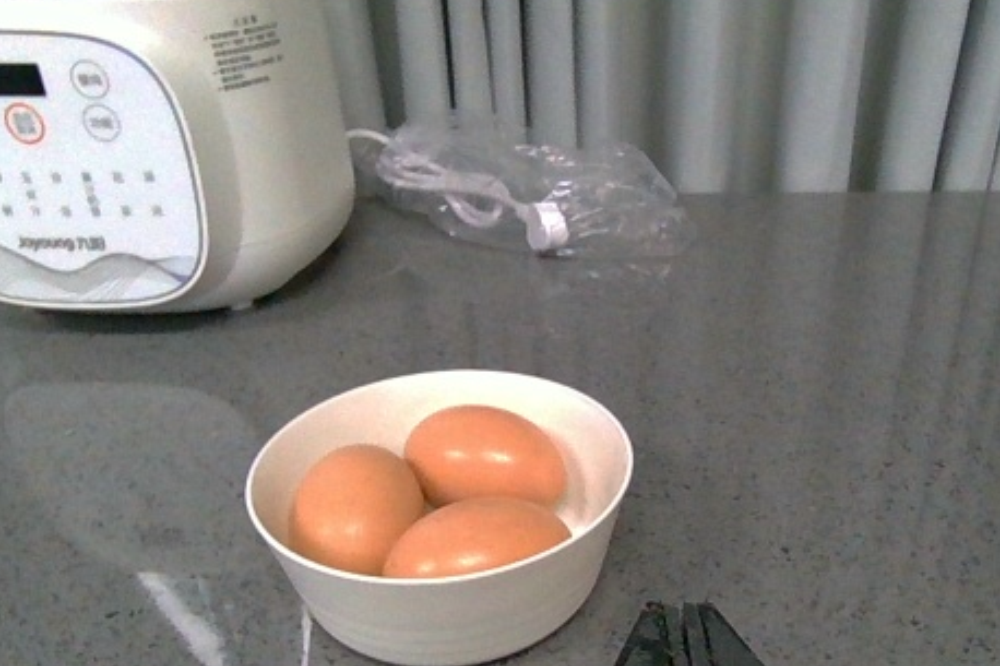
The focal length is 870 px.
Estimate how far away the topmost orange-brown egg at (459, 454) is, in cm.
29.2
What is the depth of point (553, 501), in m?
0.293
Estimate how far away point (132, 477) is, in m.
0.346
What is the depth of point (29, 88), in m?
0.387
